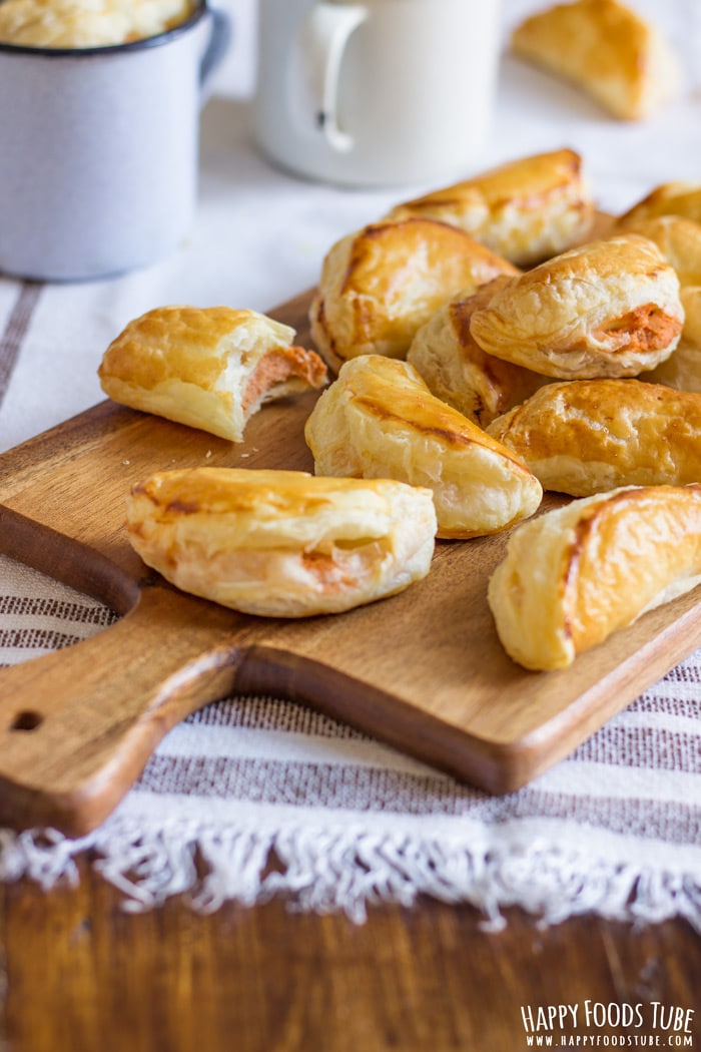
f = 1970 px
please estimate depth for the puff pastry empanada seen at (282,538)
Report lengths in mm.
585
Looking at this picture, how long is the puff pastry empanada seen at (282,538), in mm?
92
